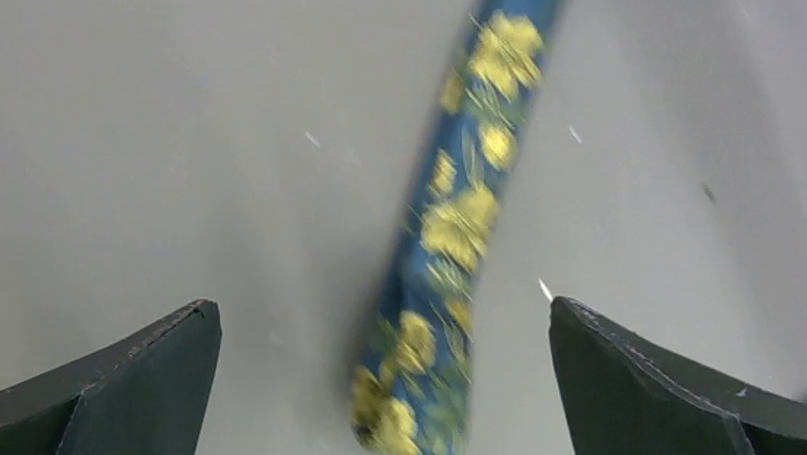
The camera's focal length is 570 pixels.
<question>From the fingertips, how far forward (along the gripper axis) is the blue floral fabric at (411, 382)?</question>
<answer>1.9 centimeters</answer>
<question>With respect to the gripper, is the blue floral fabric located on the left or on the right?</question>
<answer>Right</answer>
